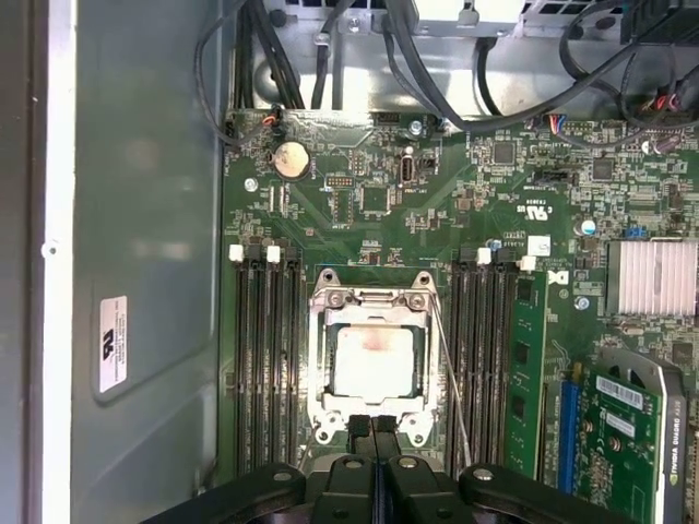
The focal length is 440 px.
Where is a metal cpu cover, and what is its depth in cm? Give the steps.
Position in the image: (372, 335)
Endpoints: (308, 356), (438, 359)
Span in pixels = sqrt((438 - 308)^2 + (359 - 356)^2) = 130 px
Real span: about 7.5 cm
Distance from the camera = focal length * real span / span in pixels = 440 * 7.5 / 130 = 25.4 cm
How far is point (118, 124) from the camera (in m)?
0.138
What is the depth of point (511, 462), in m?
0.242
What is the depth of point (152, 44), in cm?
15.9
